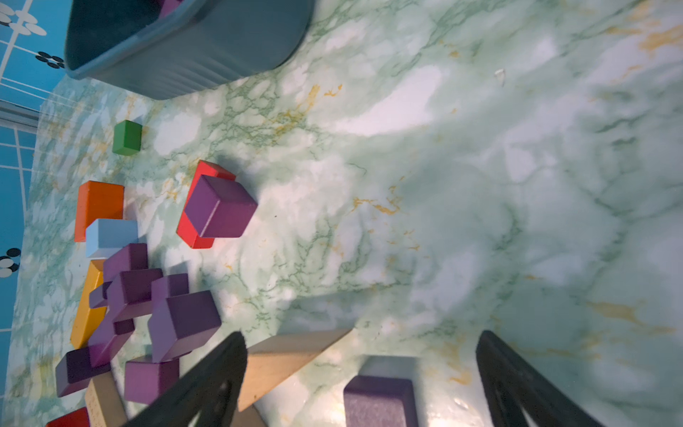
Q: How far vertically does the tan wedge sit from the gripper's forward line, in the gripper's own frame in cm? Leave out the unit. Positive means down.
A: 2.0
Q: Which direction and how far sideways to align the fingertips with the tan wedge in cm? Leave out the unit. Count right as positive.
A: -3.1
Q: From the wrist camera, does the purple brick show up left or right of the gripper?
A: right
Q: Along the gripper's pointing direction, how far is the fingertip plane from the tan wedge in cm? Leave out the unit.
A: 0.9
